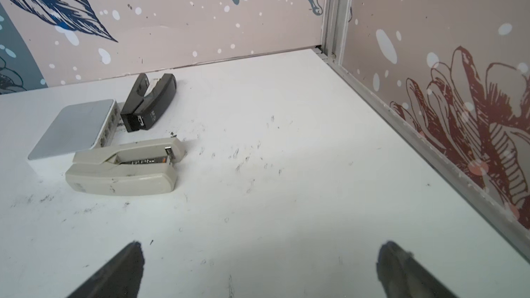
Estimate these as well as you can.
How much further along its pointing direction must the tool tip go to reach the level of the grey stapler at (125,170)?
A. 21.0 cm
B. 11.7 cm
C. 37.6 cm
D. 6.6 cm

B

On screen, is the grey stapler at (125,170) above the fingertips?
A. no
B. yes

B

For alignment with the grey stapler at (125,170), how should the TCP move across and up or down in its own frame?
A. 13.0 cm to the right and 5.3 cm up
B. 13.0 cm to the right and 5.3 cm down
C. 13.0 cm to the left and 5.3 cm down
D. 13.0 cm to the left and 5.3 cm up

C

